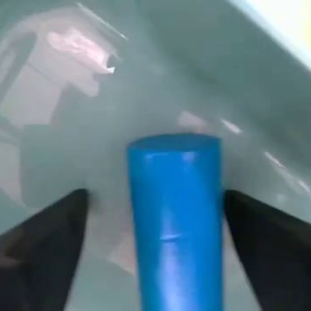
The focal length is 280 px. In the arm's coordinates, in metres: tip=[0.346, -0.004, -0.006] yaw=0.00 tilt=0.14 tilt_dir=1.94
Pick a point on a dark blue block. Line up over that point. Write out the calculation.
Dark blue block: at (175, 212)
Where the gripper would land: (160, 199)
Offset right in the image ≈ 0.004 m
Offset up in the image ≈ 0.002 m
Image right, in the arm's axes = (cos(yaw), sin(yaw)) = (cos(0.00), sin(0.00)) = (1.000, 0.000)
Image up, in the arm's axes = (-sin(yaw), cos(yaw)) = (0.000, 1.000)
Move = offset right × image right + offset up × image up = 0.004 × (1.000, 0.000) + 0.002 × (0.000, 1.000) = (0.004, 0.002) m
New position = tip + move = (0.346, -0.004) + (0.004, 0.002) = (0.350, -0.002) m
Distance to move = √(0.004² + 0.002²) = 0.004 m
Lined up before the move (within 0.02 m)? 0.004 < 0.02, so yes
